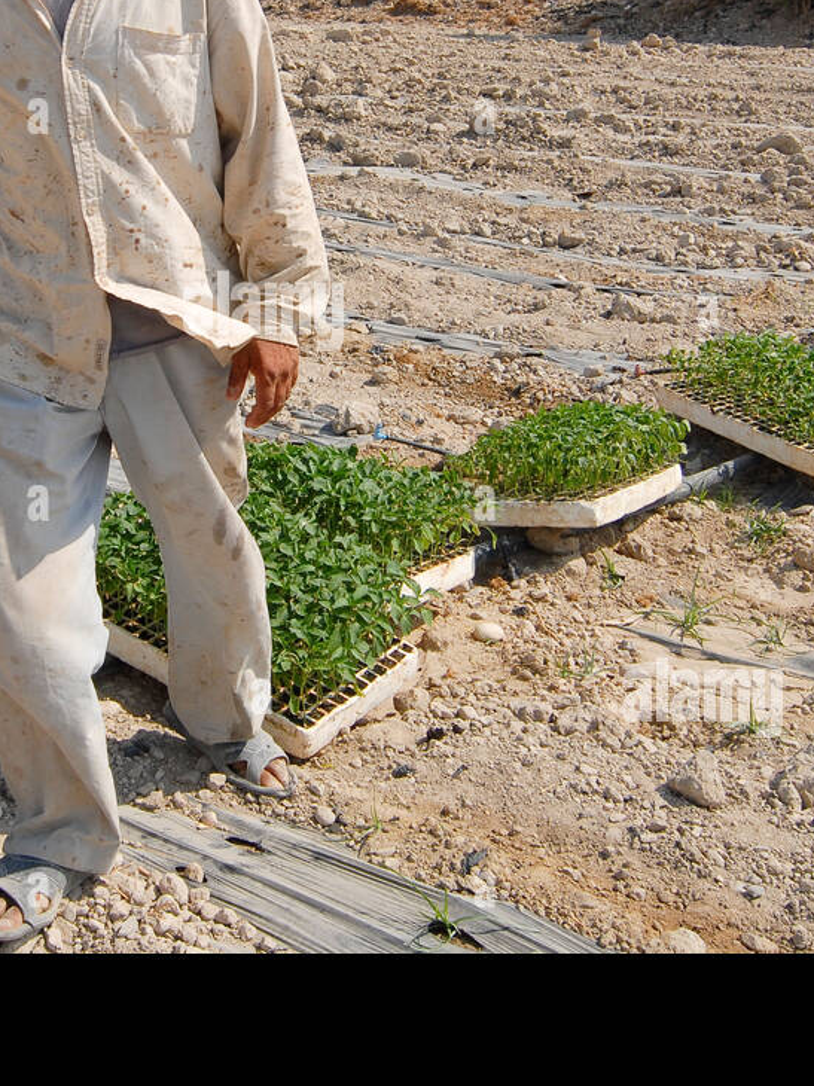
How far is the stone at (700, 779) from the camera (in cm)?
300.4
